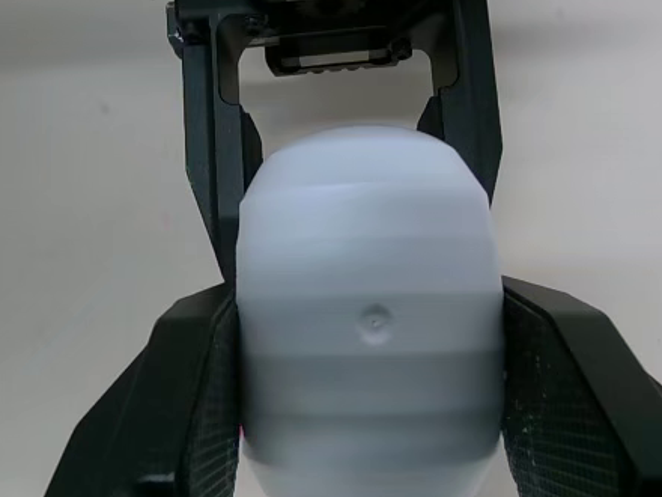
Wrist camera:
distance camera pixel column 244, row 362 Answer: approx. 0.087 metres
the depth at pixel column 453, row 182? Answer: approx. 0.088 metres
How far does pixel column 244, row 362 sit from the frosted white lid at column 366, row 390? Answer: approx. 0.019 metres
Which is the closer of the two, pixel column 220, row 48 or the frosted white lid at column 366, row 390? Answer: the frosted white lid at column 366, row 390
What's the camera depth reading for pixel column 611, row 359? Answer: approx. 0.068 metres
